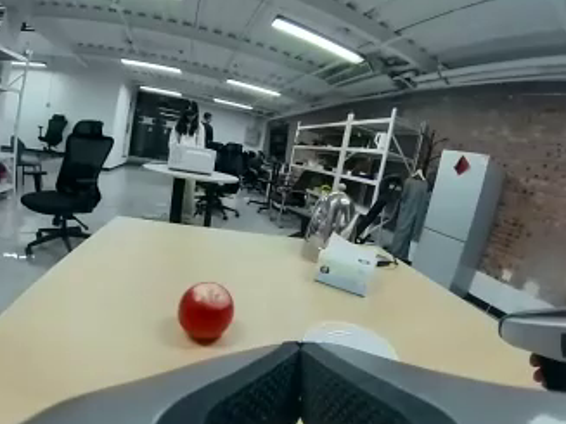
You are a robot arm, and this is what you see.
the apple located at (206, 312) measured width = 0.07 metres.
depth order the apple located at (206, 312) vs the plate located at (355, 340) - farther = The plate.
